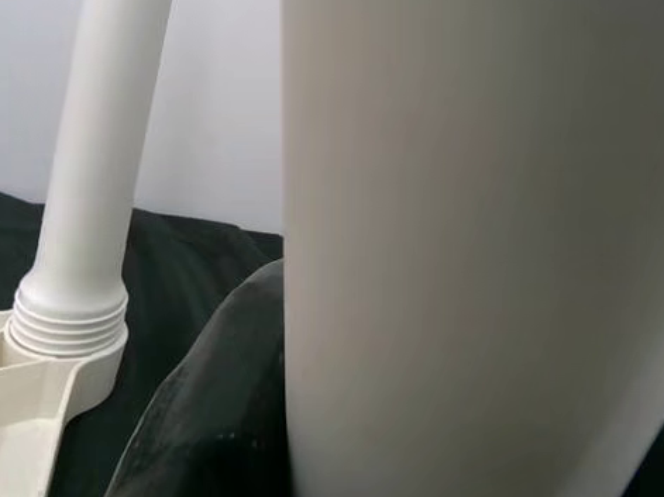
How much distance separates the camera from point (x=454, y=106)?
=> About 0.044 m
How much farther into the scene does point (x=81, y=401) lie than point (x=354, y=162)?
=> About 0.253 m
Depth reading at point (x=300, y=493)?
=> About 0.062 m
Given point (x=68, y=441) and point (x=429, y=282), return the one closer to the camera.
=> Point (x=429, y=282)
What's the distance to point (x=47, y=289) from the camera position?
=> About 0.304 m
